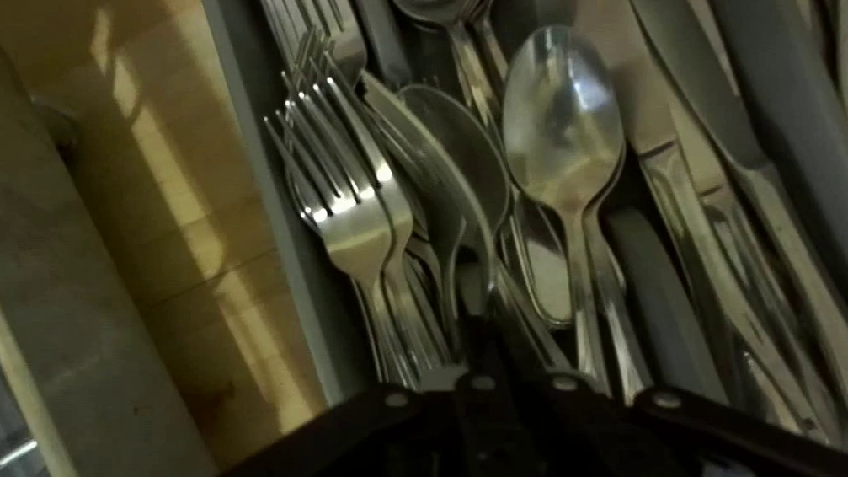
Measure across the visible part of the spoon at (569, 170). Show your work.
Actual size: about 12.8 cm
Edges: (544, 28), (606, 382)
Size in pixels = sqrt((606 - 544)^2 + (382 - 28)^2) = 359 px
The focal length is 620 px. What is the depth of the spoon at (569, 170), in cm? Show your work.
Distance from the camera = focal length * actual size / size in pixels = 620 * 12.8 / 359 = 22.1 cm
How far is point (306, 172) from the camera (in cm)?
22.9
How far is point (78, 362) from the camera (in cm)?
17.6
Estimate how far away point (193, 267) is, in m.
0.28
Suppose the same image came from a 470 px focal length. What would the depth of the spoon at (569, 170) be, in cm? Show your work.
Distance from the camera = focal length * actual size / size in pixels = 470 * 12.8 / 359 = 16.8 cm
